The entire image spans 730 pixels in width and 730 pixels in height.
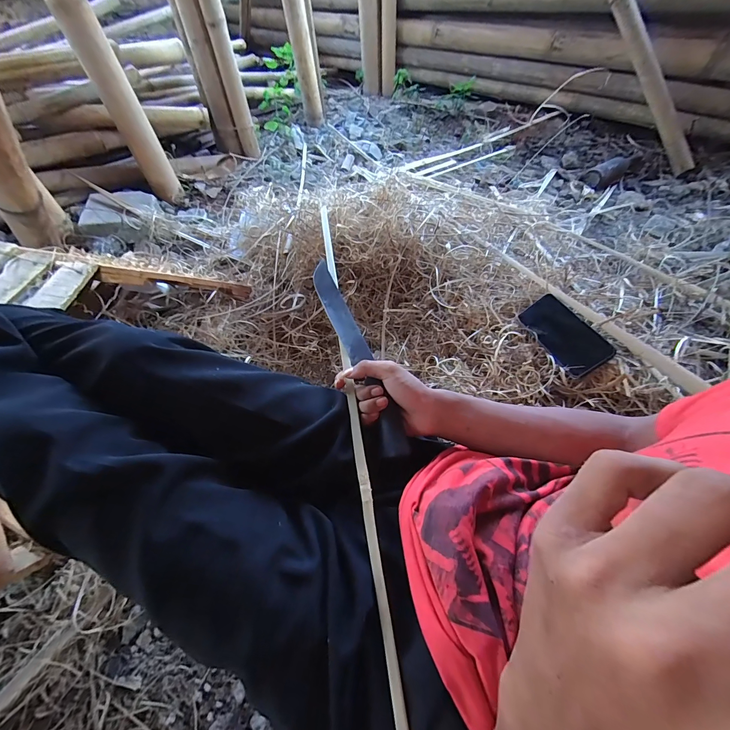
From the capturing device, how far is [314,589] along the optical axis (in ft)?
0.95

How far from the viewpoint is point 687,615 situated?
75 mm

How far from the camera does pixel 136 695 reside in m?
0.48

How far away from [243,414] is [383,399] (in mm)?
156

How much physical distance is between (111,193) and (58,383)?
1.11 m

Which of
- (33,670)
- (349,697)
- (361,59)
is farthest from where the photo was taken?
(361,59)

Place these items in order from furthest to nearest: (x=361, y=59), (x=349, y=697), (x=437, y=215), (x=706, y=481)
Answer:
(x=361, y=59) > (x=437, y=215) > (x=349, y=697) > (x=706, y=481)

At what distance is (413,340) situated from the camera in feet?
2.54

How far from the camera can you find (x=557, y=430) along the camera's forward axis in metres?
0.38

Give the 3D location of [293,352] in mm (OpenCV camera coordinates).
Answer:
(-175, -30, 821)

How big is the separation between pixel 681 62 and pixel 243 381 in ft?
6.61

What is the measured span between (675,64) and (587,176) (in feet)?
1.72

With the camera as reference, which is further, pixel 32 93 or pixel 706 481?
pixel 32 93

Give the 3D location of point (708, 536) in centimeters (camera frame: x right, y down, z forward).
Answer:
(8.8, 4.4, 8.6)

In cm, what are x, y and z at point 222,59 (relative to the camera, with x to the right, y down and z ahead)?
(-53.7, -115.4, 126.7)

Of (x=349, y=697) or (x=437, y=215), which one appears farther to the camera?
(x=437, y=215)

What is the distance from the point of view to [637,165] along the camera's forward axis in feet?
4.58

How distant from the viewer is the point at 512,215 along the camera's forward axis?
0.98 metres

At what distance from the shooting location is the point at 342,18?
75.37 inches

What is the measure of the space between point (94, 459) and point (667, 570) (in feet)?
1.20

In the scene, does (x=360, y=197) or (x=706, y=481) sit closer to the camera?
(x=706, y=481)

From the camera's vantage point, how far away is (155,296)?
85.1 centimetres

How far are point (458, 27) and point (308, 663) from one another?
234.5 cm
